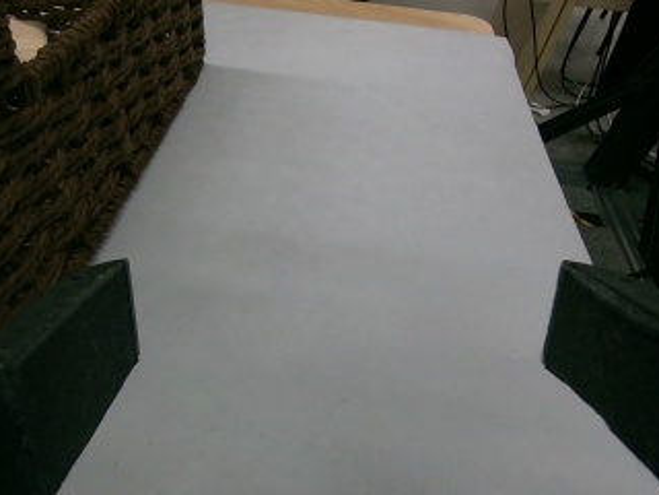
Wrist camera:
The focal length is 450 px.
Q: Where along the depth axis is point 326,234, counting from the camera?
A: 8.8 in.
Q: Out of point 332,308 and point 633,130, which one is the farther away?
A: Point 633,130.
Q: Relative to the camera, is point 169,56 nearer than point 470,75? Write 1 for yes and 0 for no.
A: 1
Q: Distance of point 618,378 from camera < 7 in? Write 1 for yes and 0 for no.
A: 1
